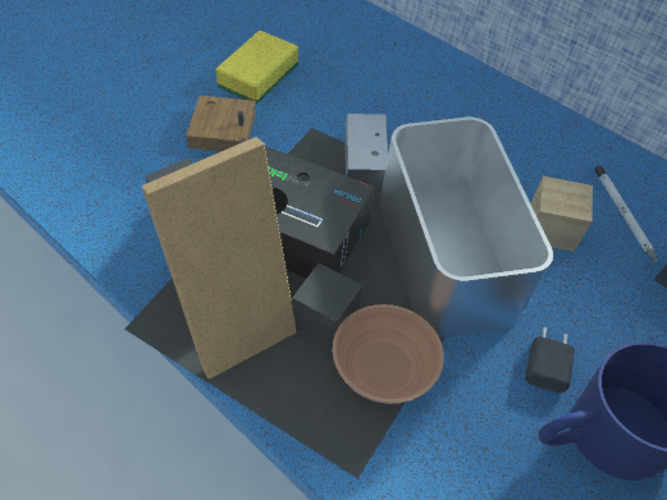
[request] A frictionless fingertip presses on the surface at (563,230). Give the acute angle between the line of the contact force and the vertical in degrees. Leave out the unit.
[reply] 90
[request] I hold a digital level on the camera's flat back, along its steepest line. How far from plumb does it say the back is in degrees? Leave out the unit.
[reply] 53
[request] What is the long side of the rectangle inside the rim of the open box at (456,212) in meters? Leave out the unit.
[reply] 0.182
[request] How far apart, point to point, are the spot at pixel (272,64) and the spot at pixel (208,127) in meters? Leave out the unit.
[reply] 0.121
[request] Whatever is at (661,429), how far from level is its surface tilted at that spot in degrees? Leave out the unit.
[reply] 1
